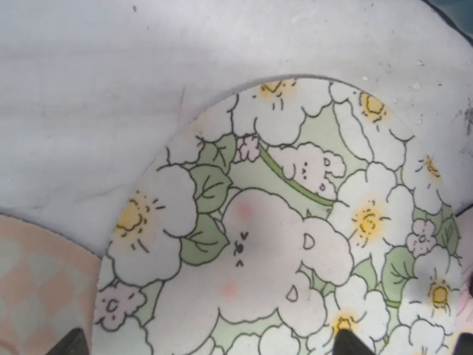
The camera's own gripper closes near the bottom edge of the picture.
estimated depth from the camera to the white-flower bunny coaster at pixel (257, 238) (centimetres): 11.9
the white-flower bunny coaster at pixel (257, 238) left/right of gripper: right
